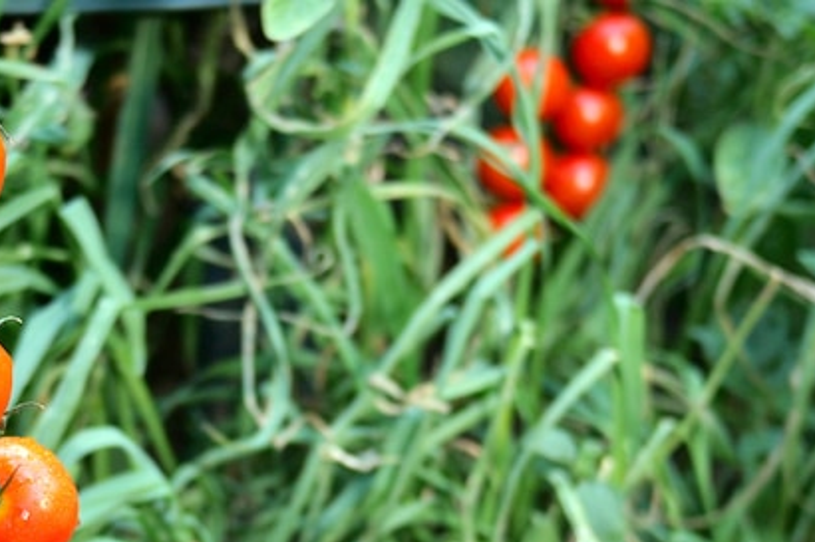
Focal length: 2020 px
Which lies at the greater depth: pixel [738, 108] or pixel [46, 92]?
Pixel [738, 108]
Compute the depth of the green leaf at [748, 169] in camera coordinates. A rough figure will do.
90 centimetres
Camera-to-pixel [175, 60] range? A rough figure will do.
89 centimetres
